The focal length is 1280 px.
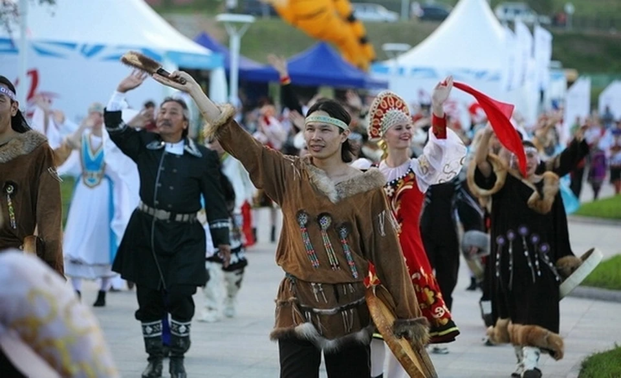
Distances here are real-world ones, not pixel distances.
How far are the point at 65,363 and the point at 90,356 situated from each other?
0.21 feet

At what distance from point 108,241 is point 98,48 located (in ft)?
40.2

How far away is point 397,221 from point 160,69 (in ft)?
7.40

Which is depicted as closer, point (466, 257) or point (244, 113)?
point (466, 257)

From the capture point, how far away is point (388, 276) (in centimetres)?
588

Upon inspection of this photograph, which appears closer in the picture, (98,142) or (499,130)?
(499,130)

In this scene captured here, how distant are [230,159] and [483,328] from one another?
14.5 ft

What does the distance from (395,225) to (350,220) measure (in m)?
0.33

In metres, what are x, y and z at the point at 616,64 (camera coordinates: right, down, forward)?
(18.43, -7.47, 76.75)

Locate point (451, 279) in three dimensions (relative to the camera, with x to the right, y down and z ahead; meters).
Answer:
(1.15, 0.74, 10.41)

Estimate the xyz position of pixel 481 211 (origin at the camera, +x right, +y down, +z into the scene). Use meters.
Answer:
(1.77, 0.23, 13.18)

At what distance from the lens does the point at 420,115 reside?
17.0 meters

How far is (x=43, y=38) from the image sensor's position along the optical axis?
23562 mm

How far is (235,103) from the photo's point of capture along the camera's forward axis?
29.5 metres

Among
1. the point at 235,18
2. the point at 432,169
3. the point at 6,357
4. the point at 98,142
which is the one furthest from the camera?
the point at 235,18

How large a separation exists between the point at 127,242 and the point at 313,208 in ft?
9.49

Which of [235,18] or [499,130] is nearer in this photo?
[499,130]

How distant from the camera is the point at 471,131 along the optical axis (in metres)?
19.1

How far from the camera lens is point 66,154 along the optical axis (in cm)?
1174

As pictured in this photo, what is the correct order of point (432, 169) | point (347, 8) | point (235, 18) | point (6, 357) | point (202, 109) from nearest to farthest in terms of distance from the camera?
point (6, 357), point (202, 109), point (432, 169), point (235, 18), point (347, 8)

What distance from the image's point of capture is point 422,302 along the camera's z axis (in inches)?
301

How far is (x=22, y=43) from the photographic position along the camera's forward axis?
15586 mm

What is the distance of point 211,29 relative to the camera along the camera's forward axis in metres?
65.5
